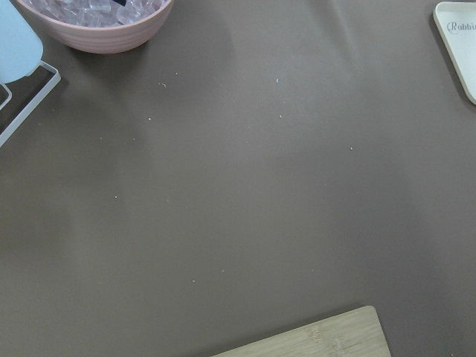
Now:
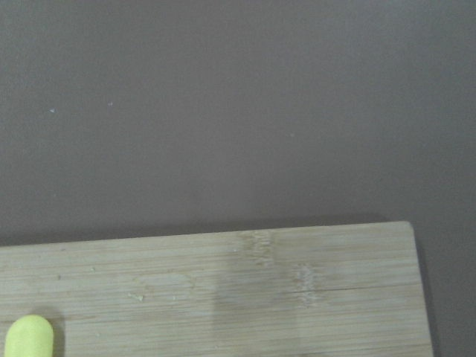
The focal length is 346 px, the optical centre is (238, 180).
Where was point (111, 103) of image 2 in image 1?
[223, 271]
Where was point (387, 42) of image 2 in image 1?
[344, 215]
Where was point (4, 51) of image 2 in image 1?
[159, 252]
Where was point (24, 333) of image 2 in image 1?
out of view
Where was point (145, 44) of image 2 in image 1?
[233, 235]
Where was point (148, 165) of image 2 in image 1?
[249, 301]
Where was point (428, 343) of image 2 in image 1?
out of view
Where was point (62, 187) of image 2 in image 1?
[210, 323]
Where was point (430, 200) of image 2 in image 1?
[377, 291]
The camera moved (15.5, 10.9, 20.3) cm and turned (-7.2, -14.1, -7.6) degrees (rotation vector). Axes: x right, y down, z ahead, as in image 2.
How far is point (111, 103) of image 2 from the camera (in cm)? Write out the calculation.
In image 1: (223, 271)
Lens distortion: small
With the camera's turn undone = (223, 271) rotated by (7.2, 14.1, 7.6) degrees = (299, 230)
Disparity in x = 299 - 111 = 188 px
Pixels from centre = 299 - 238 = 61 px
Depth = (focal length · move right - pixels from centre · move ahead) / disparity = (346 · 15.5 - 61 · 20.3) / 188 = (5363 - 1238.3) / 188 = 4124.7 / 188 = 21.9 cm
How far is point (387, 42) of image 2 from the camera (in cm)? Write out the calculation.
In image 1: (344, 215)
Lens distortion: small
With the camera's turn undone = (344, 215) rotated by (7.2, 14.1, 7.6) degrees = (442, 194)
Disparity in y = 194 - 42 = 152 px
Pixels from centre = 194 - 180 = 14 px
Depth = (focal length · move down - pixels from centre · move ahead) / disparity = (346 · 10.9 - 14 · 20.3) / 152 = (3771.4 - 284.2) / 152 = 3487.2 / 152 = 22.9 cm
